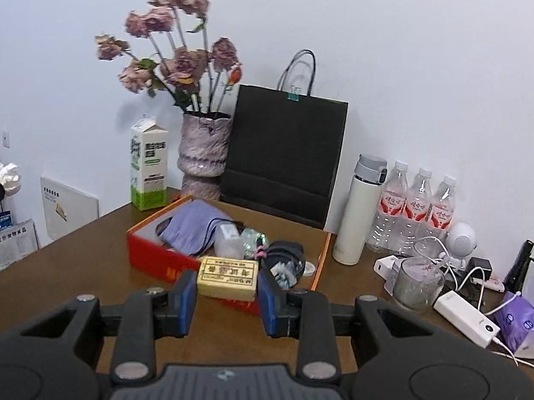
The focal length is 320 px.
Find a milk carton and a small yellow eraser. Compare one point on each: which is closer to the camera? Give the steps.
Milk carton: pixel (148, 137), depth ~ 71.7 cm
Small yellow eraser: pixel (222, 278), depth ~ 14.2 cm
Compare the depths: 14.2 < 71.7
Closer: small yellow eraser
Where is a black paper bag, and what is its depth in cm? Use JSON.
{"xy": [286, 139], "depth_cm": 67.0}
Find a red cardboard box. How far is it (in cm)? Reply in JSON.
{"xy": [148, 255], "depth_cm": 53.3}
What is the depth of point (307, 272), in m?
0.592
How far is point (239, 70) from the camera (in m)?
0.575
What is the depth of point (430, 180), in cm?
63.7
